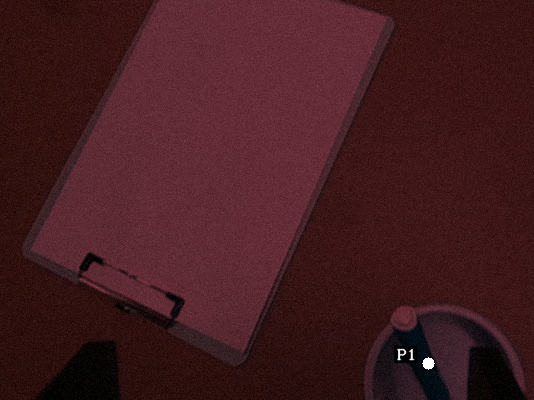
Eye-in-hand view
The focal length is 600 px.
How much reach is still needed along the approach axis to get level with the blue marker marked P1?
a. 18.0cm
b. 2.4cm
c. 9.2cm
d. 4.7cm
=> a. 18.0cm
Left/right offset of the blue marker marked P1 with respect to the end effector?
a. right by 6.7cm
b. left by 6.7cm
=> a. right by 6.7cm
